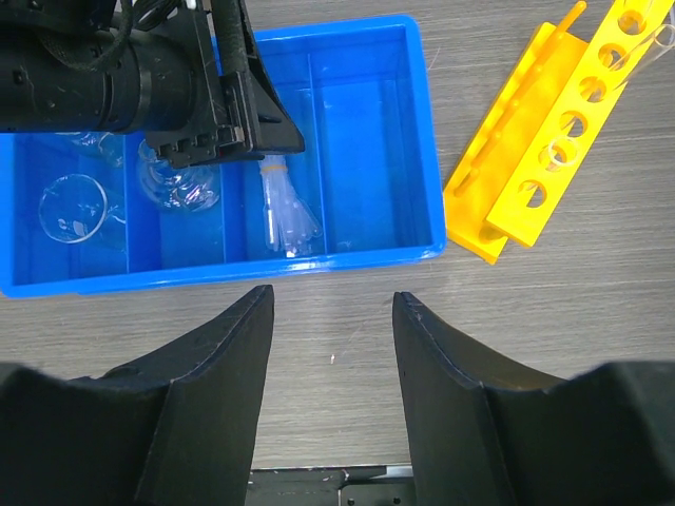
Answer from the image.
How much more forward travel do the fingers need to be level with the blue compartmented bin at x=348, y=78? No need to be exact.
About 30cm.

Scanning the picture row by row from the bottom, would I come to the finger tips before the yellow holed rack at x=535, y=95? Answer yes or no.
Yes.

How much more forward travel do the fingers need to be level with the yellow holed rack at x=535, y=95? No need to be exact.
About 28cm.

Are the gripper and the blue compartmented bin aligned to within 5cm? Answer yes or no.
No.

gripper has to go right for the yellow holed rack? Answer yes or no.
Yes.

